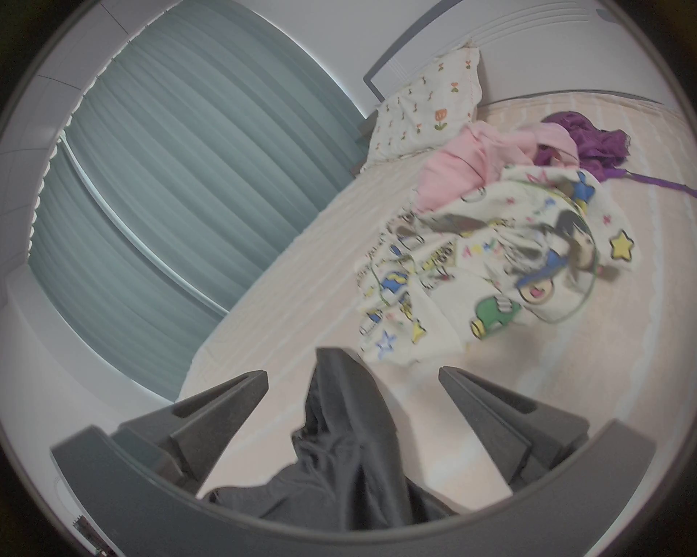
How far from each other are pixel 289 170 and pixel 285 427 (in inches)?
53.11

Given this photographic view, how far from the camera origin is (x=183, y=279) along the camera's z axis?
3.658 feet

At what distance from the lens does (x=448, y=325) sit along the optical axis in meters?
0.144

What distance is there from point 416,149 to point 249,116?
110.6 centimetres

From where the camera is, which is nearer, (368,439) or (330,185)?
(368,439)

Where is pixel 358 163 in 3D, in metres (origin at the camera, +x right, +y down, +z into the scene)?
(0.074, -0.833, 1.236)

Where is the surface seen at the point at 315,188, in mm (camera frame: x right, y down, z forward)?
(-227, -636, 1242)

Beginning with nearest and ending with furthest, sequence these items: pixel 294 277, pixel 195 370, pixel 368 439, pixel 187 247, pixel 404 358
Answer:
pixel 368 439, pixel 404 358, pixel 294 277, pixel 195 370, pixel 187 247

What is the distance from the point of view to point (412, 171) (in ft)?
1.660

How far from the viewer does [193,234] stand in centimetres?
104.9

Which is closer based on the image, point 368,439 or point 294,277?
point 368,439

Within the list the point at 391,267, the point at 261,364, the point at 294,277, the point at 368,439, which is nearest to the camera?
the point at 368,439

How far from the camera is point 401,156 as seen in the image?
0.691 meters

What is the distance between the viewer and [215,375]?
0.514 m

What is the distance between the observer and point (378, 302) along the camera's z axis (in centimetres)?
21.9

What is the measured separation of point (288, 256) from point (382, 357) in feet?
2.414

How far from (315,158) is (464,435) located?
4.797ft

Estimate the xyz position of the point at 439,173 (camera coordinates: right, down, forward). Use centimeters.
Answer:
(9.7, -11.2, 17.3)

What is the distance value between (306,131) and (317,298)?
126.9 centimetres

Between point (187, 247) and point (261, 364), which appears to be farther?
point (187, 247)

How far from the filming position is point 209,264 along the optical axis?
1161 mm

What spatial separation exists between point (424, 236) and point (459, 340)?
0.124m

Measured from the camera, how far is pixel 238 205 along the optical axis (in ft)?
3.602
